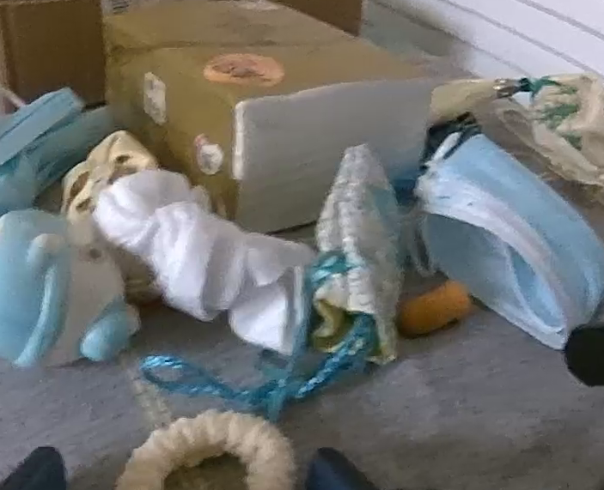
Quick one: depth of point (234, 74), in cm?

23.1 centimetres.

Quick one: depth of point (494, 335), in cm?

22.0 centimetres.

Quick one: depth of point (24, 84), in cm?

30.8 centimetres.

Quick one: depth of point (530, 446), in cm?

18.0 centimetres.

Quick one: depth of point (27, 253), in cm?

16.0 centimetres.

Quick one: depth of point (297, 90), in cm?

22.7 centimetres.

